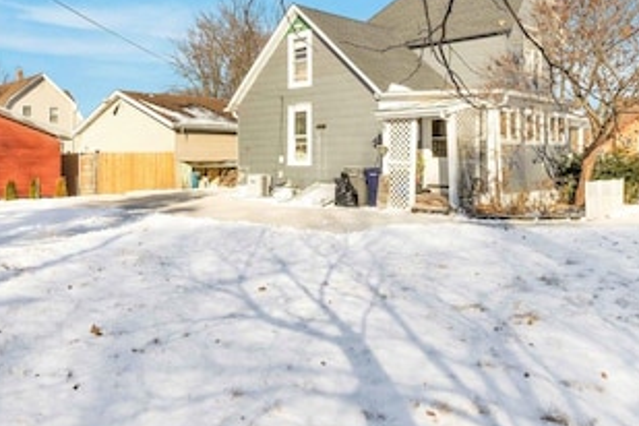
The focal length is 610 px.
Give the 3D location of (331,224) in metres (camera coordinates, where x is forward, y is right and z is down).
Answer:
(12.70, 0.16, 0.20)

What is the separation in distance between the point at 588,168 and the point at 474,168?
2470 mm

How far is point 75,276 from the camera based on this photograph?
6791 millimetres

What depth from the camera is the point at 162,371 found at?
434cm

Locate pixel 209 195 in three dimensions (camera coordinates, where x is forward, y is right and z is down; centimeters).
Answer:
(2117, -388, -62)

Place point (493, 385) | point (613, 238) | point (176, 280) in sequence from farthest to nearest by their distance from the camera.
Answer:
point (613, 238), point (176, 280), point (493, 385)

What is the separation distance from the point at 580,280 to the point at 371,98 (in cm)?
1069

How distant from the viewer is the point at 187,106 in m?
28.0

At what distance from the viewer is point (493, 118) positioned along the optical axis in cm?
1625

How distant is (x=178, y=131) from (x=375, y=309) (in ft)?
67.5

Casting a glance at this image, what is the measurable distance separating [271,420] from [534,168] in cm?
1720

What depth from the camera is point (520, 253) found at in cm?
928

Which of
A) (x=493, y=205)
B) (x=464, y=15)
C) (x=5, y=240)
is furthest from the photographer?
(x=464, y=15)

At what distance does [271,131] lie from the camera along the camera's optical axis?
800 inches

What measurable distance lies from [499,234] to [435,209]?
16.0 feet

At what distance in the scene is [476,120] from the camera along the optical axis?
1712 centimetres

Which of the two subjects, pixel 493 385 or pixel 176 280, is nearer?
pixel 493 385

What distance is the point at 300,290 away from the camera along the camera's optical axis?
675cm

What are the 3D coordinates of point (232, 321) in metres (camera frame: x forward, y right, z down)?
(5.54, -0.80, 0.97)

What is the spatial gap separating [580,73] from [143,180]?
15880mm

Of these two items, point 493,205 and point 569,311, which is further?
point 493,205

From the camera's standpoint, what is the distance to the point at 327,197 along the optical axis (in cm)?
1802

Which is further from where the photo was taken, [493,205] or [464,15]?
[464,15]
